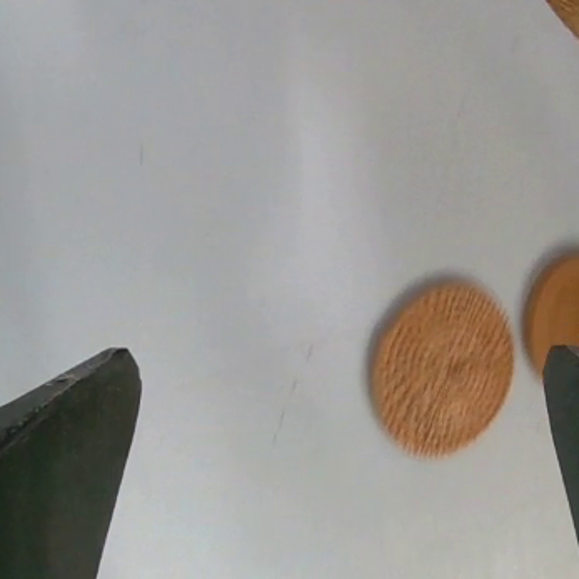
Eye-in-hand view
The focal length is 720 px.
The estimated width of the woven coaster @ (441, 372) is 98 millimetres.
